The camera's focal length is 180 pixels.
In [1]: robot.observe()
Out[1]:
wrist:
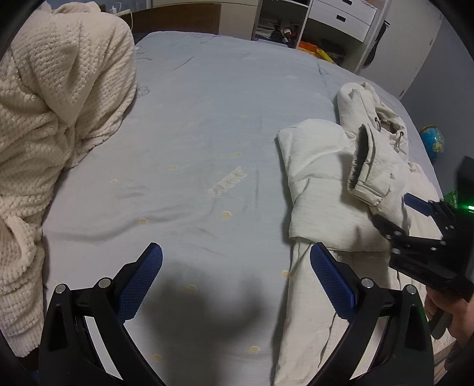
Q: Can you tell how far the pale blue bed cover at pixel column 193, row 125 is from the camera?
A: 35.0 cm
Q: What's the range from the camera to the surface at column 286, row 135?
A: 31.7 cm
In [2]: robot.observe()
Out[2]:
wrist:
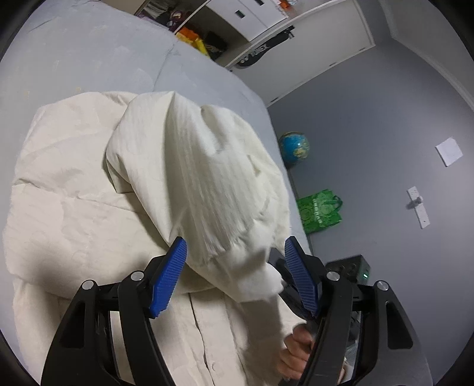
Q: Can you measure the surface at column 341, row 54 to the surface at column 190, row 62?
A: 210.3 cm
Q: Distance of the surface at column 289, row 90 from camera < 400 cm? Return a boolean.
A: true
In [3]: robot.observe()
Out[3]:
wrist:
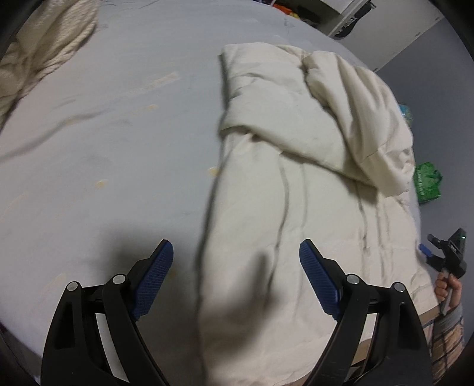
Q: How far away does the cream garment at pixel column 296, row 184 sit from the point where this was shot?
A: 18.6 cm
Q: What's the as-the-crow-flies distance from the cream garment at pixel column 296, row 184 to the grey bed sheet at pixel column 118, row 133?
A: 19.4 cm
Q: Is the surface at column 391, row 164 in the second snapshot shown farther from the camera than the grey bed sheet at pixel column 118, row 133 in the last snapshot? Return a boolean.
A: true
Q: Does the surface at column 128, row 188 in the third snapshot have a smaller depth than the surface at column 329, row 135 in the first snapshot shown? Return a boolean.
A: true
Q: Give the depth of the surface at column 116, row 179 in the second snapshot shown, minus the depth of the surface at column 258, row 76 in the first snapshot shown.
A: -28.8 cm
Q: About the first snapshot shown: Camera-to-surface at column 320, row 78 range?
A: 54.0 cm
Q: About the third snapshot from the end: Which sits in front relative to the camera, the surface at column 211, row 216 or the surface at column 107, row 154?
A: the surface at column 211, row 216
